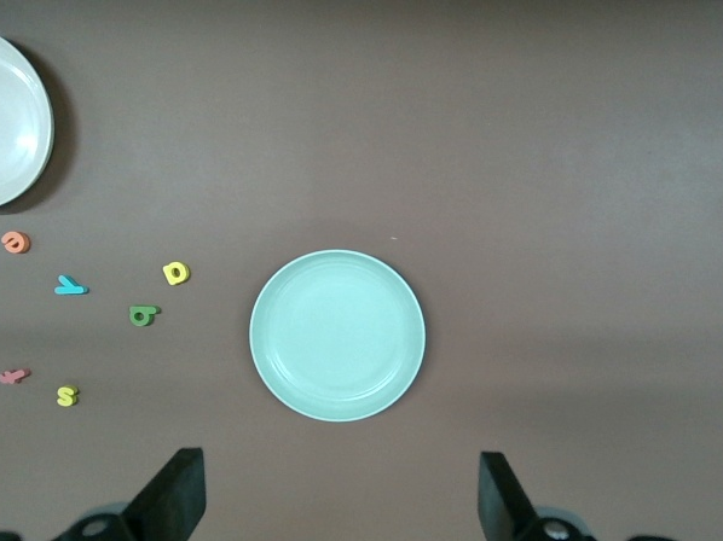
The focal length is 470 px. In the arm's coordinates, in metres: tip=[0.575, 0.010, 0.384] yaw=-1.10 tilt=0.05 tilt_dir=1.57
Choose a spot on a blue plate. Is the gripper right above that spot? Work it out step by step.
Blue plate: at (337, 323)
Where the gripper would land: (379, 312)
Error right in the picture ≈ -0.048 m
Error up in the picture ≈ -0.011 m
Picture right, in the arm's axes = (cos(yaw), sin(yaw)) = (cos(-1.10), sin(-1.10)) = (0.454, -0.891)
Picture up, in the arm's axes = (-sin(yaw), cos(yaw)) = (0.891, 0.454)
Move = error right * picture right + error up * picture up = -0.048 * (0.454, -0.891) + (-0.011) * (0.891, 0.454) = (-0.032, 0.038) m
New position = tip + move = (0.575, 0.010) + (-0.032, 0.038) = (0.543, 0.048) m
Length of the move = sqrt((-0.032)^2 + 0.038^2) = 0.050 m
Lined up (within 0.02 m)? 0.050 >= 0.02, so no
